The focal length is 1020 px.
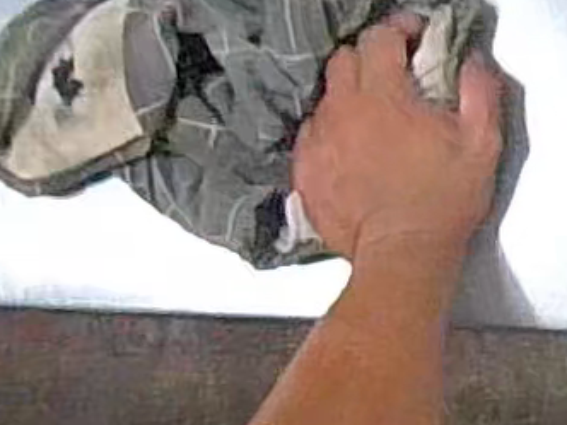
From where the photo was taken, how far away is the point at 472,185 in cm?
51.9

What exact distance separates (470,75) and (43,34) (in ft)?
0.785

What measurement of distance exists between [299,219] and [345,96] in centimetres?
7.9

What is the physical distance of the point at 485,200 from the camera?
0.530 metres

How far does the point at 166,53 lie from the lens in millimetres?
565

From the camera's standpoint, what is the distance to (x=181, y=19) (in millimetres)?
564

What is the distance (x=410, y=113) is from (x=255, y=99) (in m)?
0.096

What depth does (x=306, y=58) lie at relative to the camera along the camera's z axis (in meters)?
0.552

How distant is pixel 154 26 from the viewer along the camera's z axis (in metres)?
0.564

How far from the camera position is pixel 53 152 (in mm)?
608

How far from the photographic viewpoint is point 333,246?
0.567m

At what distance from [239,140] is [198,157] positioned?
0.025m

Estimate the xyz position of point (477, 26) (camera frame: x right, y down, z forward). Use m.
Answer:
(0.105, -0.102, 0.545)

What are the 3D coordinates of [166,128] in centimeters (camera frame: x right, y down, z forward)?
(-6.2, -4.7, 58.0)

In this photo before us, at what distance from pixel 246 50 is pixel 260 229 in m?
0.100

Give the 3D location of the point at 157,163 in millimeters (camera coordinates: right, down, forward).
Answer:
(-69, -28, 596)

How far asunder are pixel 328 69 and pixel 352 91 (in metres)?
0.022

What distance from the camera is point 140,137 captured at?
587 millimetres
